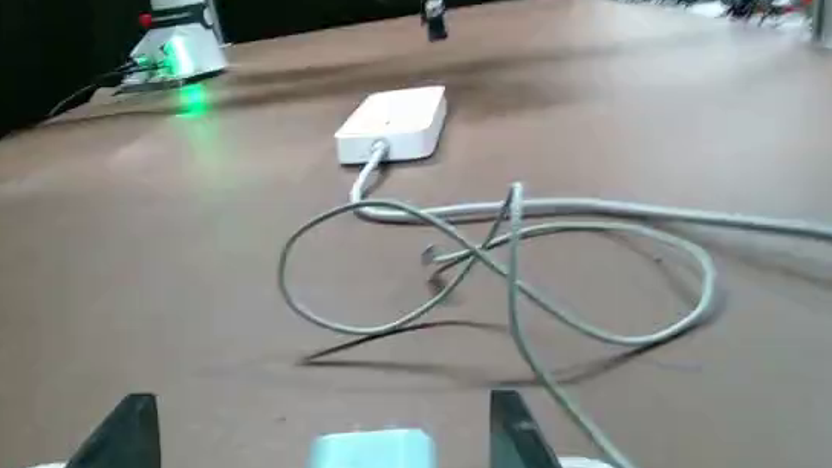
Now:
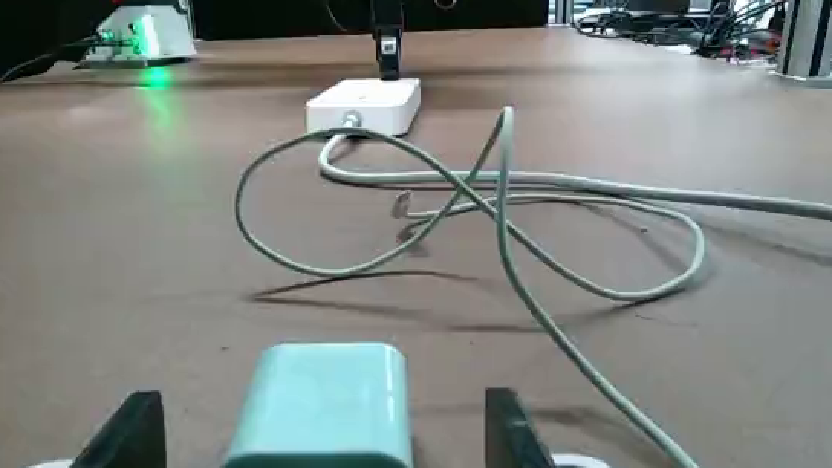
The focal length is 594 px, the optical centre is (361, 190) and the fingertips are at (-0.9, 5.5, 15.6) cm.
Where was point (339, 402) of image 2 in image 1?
out of view
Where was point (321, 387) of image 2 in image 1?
out of view
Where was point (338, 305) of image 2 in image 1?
[379, 364]
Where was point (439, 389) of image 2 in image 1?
[464, 453]
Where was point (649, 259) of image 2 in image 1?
[661, 293]
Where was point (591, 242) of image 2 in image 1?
[609, 277]
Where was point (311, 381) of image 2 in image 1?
out of view
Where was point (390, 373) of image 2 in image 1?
[420, 461]
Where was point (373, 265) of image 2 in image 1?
[408, 320]
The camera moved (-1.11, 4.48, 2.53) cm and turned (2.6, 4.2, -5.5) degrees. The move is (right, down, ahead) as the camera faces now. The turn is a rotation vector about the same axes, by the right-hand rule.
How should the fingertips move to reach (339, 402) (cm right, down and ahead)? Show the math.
Match in image 1: out of view, so can't triangulate
Estimated depth ≈ 14.0 cm
Right of the camera = (x - centre x) * depth / focal length = (339 - 361) * 14.0 / 594 = -0.5 cm
Down from the camera = (y - centre y) * depth / focal length = (402 - 190) * 14.0 / 594 = 5.0 cm
From the fingertips = (right, down, depth) - fingertips = (-0.5, 5.0, 14.0) - (-0.9, 5.5, 15.6) = (0.4, -0.5, -1.6) cm
Between the fingers? yes
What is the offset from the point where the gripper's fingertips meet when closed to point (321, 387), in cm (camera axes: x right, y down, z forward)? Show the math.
Match in image 1: out of view, so can't triangulate
Estimated depth ≈ 14.6 cm
Right of the camera = (x - centre x) * depth / focal length = (321 - 361) * 14.6 / 594 = -1.0 cm
Down from the camera = (y - centre y) * depth / focal length = (387 - 190) * 14.6 / 594 = 4.8 cm
From the fingertips = (right, down, depth) - fingertips = (-1.0, 4.8, 14.6) - (-0.9, 5.5, 15.6) = (-0.1, -0.7, -1.0) cm
Between the fingers? yes
